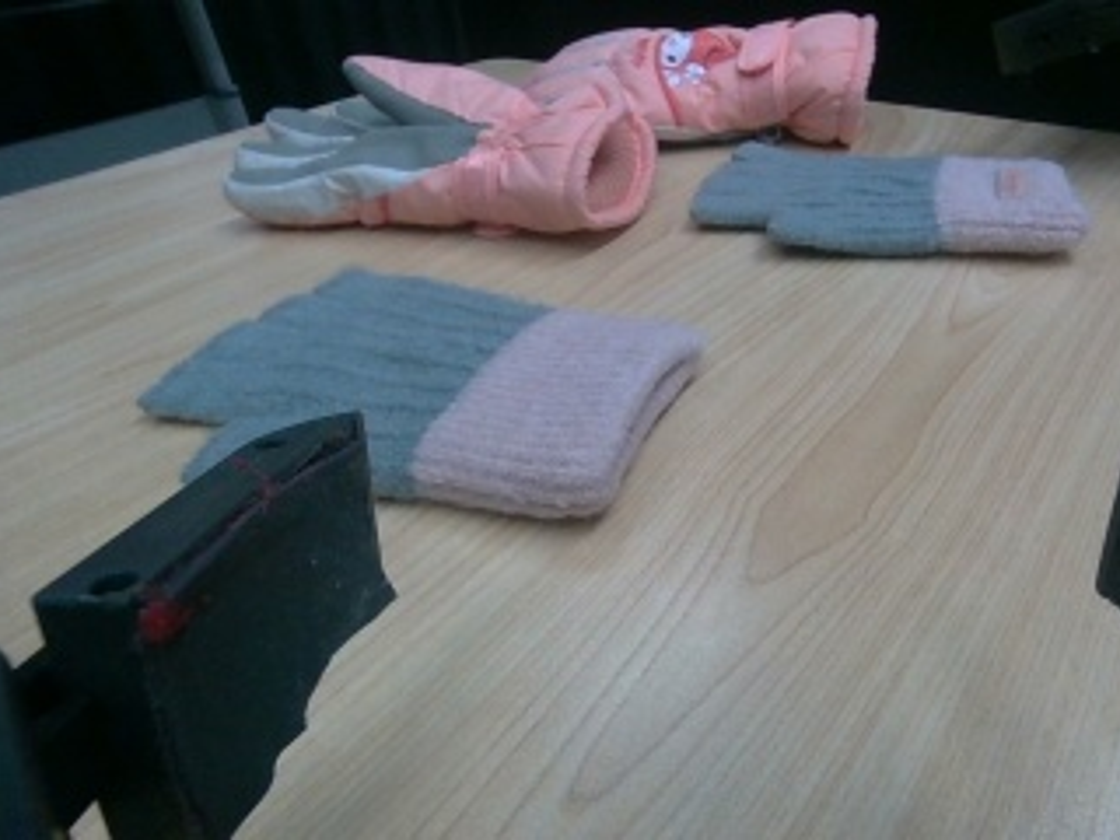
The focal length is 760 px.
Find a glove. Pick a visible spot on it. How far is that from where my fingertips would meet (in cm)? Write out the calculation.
Where the fingertips would meet: at (733, 471), depth ≈ 11.4 cm
Glove: at (831, 201), depth ≈ 30.6 cm
Forward = object depth - fingertip depth = 30.6 - 11.4 = 19.2 cm
Right of the fingertips ≈ 5.6 cm
Down from the fingertips ≈ -9.6 cm
Total distance = √(forward² + right² + down²) = √(19.2² + 5.6² + (-9.6)²) = 22.2 cm
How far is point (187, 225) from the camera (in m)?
0.360
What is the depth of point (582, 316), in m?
0.239
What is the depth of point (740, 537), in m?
0.179
